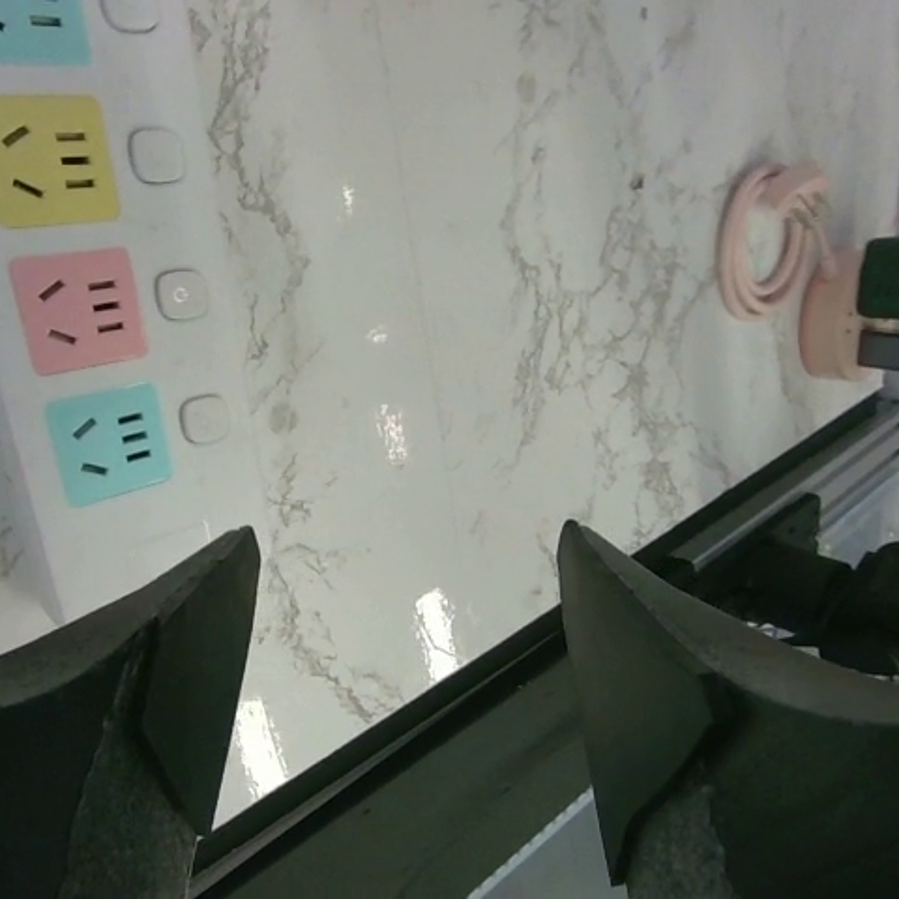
quick one: x, y, z of the socket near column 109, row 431 from the camera in mm? axes x forward, y left, z up.
Answer:
(230, 95, 6)
From the gripper camera's point of view, where exactly is the white power strip? Please answer with x, y, z in mm using the axes x forward, y left, z up.
Answer:
(202, 101, 95)
